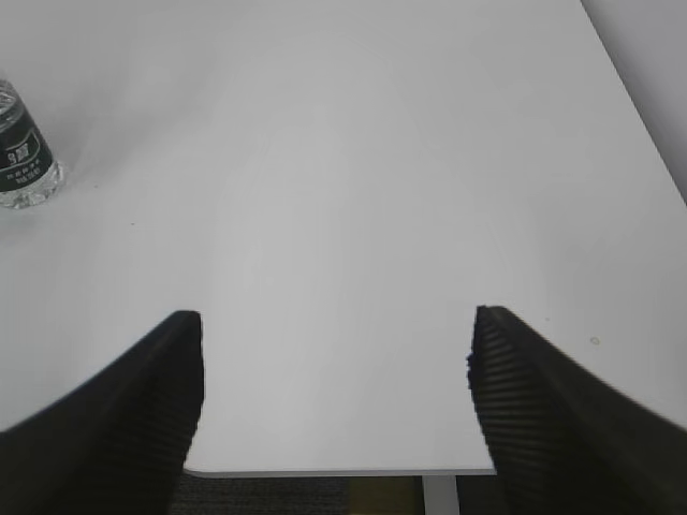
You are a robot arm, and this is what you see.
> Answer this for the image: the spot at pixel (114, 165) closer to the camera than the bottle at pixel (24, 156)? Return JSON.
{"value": false}
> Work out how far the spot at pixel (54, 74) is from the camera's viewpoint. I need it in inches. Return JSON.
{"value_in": 21.7}
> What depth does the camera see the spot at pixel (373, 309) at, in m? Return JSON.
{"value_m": 0.399}
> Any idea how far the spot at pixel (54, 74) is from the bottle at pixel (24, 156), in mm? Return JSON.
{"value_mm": 184}
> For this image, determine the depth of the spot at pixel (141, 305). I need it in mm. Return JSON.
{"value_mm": 395}
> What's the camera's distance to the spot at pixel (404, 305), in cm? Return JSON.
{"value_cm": 40.2}
